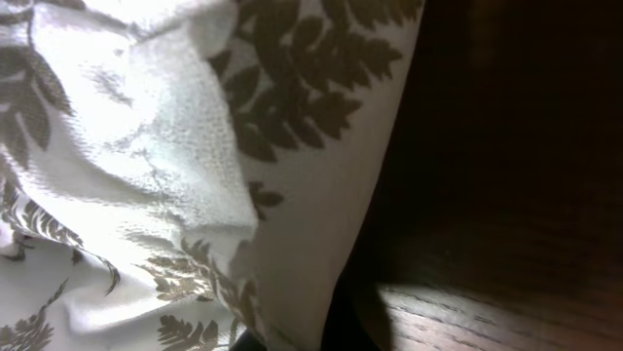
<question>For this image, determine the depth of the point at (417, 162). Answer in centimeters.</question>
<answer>7.2 centimeters</answer>
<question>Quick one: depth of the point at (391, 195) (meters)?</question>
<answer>0.078 meters</answer>
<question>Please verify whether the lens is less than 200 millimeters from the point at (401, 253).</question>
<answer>yep</answer>
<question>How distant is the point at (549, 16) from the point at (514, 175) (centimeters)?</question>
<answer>2.9 centimeters</answer>
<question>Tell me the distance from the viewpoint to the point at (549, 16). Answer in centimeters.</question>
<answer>5.3 centimeters</answer>
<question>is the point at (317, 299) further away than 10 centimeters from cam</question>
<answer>nope</answer>
